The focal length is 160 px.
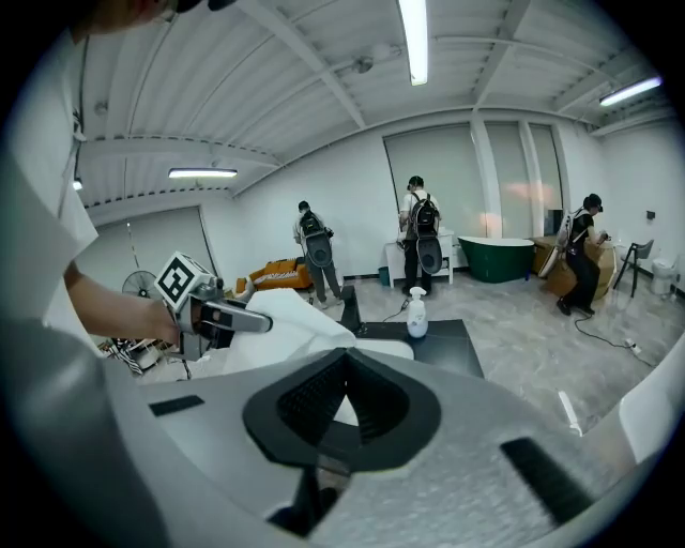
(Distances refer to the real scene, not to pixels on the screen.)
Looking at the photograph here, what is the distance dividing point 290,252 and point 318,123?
2.74 metres

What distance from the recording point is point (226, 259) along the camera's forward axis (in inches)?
144.81

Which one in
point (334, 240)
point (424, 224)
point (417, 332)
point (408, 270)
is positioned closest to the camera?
point (417, 332)

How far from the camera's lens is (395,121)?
217.1cm

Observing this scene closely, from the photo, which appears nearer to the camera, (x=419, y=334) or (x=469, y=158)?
(x=419, y=334)

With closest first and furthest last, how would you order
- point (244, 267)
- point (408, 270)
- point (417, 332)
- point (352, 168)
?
point (417, 332), point (408, 270), point (352, 168), point (244, 267)

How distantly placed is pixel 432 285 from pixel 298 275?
2458mm

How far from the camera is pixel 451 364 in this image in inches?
14.13

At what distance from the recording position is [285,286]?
3.31 m

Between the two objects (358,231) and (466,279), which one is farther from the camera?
(358,231)

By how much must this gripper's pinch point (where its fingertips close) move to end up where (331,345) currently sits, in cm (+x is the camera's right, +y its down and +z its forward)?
(-1.4, 6.0, 11.7)

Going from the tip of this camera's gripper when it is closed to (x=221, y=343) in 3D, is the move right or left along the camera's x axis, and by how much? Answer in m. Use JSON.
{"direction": "left", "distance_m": 0.207}

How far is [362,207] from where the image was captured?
2.89m

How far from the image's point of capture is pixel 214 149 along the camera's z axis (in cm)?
168.0

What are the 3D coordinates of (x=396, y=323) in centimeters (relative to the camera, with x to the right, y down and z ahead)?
(20.0, 21.9, 59.9)

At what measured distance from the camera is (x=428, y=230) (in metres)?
1.86

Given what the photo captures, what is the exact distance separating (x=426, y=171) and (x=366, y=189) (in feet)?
3.64

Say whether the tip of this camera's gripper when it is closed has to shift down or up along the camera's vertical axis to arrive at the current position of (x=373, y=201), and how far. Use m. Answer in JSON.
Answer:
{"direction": "up", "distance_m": 1.262}

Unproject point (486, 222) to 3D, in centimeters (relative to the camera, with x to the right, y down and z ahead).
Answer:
(246.4, -80.3, 223.5)

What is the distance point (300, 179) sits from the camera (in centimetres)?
312.9

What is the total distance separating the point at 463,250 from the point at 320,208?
2711mm

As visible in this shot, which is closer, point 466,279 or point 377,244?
point 466,279

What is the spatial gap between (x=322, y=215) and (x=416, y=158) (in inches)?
81.56

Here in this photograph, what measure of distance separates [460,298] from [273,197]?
4167mm

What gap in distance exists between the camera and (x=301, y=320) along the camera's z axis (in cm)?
22.5

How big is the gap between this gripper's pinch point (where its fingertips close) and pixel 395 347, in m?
0.48

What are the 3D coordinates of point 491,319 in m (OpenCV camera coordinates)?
(1.519, 0.535, 1.293)
